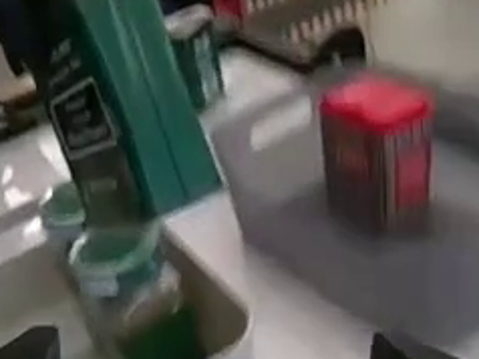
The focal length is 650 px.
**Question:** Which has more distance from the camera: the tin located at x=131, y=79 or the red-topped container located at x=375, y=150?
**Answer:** the red-topped container

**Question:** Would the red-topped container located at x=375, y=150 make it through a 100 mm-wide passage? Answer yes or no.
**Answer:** yes

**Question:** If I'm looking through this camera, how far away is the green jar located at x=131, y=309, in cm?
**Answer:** 31.8 cm

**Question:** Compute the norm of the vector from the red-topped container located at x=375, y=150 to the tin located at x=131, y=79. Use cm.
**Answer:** 26.0 cm

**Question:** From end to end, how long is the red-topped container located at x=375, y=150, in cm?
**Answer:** 10.8 cm

